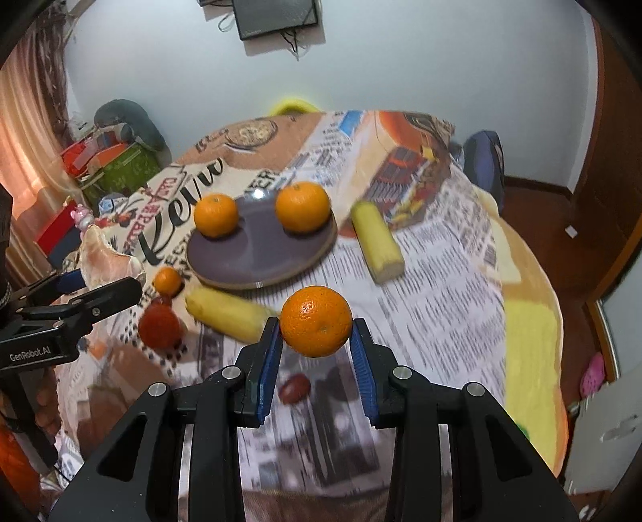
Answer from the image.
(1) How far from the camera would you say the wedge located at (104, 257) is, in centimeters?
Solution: 14.1 cm
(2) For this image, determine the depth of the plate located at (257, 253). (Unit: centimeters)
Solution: 29.8 cm
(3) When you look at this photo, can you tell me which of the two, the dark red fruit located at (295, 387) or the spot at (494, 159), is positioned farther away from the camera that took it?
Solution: The spot at (494, 159)
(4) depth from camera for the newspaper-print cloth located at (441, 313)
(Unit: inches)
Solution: 8.3 in
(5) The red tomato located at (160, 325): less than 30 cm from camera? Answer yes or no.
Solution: Yes
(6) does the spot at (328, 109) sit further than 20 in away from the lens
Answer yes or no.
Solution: Yes
